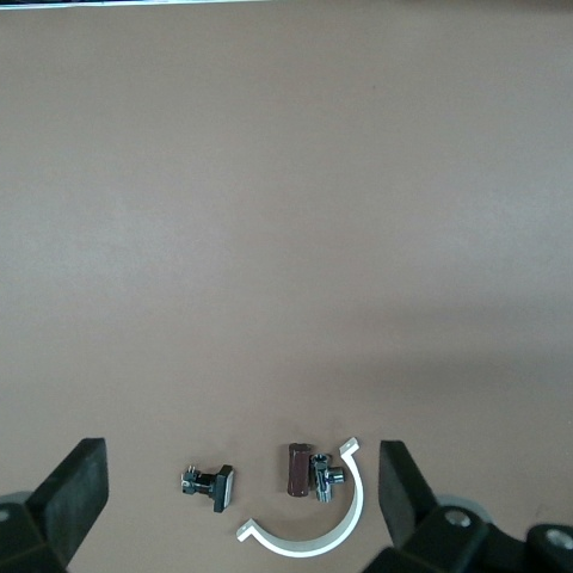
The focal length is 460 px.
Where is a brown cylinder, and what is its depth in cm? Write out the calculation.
Location: (299, 450)
Opposite edges: (298, 496), (300, 443)
Span in pixels = sqrt((300 - 298)^2 + (496 - 443)^2) = 53 px
True span: about 6.5 cm
Distance = focal length * true span / span in pixels = 460 * 6.5 / 53 = 56.4 cm
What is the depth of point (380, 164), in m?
0.598
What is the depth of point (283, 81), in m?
0.593
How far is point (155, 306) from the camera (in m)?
0.603
